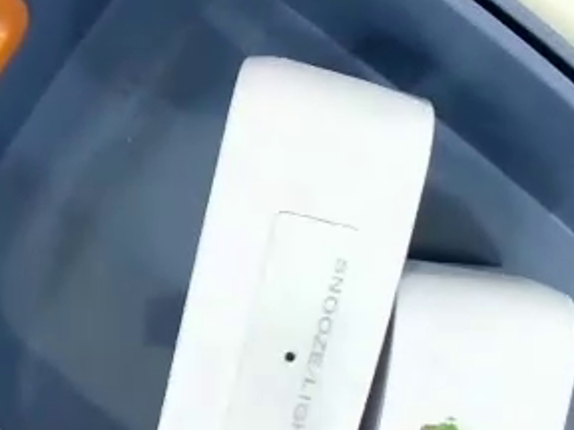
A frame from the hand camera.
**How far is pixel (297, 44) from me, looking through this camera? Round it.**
24 cm

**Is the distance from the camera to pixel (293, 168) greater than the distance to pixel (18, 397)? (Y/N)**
N

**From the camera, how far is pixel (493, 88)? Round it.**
18 cm

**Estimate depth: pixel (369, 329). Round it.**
16 cm

